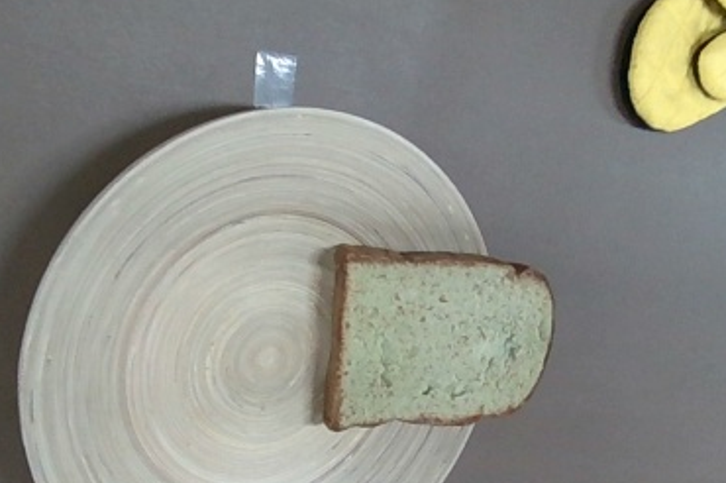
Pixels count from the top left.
Would you mind estimating how wide the bread is? (in centimeters) Number only.
Answer: 14.0
For this image, determine the depth of the bread. (in centimeters) Number only.
Answer: 46.9
Now find how far the plate located at <189, 468> is from the bread located at <442, 334>. (in centimeters) Number only.
Answer: 17.4
How far away does the plate sit from the point where this was shot? (in centimeters) Number only.
Answer: 45.7
